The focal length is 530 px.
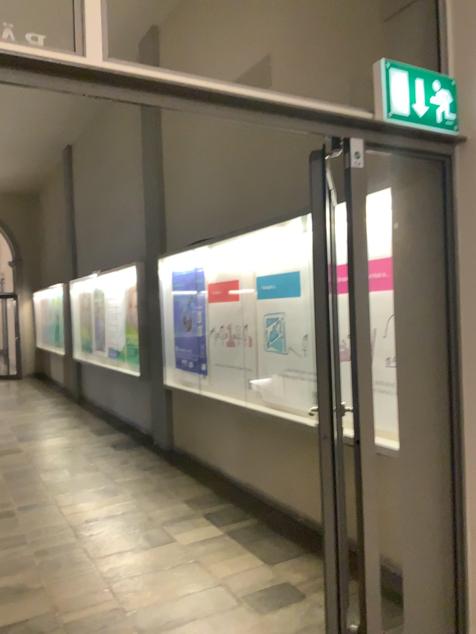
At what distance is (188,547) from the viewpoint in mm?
3494

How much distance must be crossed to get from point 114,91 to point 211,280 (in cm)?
365

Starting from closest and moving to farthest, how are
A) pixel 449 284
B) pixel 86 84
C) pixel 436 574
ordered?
pixel 86 84 < pixel 449 284 < pixel 436 574

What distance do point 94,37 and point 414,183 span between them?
4.49ft

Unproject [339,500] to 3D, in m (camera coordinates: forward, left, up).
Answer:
(1.82, -0.35, -0.65)

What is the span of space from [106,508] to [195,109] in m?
3.61

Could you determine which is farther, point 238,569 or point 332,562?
point 238,569

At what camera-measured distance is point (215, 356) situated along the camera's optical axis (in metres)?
4.92

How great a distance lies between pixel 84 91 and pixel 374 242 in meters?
1.99

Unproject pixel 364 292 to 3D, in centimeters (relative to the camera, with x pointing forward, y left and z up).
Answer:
(168, -40, 6)

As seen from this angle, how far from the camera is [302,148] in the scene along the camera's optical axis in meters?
3.80

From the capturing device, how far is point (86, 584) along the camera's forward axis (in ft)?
10.0

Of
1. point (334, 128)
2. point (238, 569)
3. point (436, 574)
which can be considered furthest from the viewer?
point (238, 569)

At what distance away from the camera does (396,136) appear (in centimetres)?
181

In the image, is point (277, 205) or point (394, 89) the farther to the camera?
point (277, 205)

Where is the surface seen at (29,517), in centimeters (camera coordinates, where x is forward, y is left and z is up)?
(406, 159, -159)

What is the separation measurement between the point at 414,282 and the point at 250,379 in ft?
7.95

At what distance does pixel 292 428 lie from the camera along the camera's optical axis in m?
3.88

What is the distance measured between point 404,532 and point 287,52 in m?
3.26

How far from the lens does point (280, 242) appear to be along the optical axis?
3.95 metres

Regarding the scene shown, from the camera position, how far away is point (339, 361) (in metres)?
2.35

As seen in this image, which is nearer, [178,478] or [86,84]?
[86,84]

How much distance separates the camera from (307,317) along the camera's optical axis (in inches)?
145
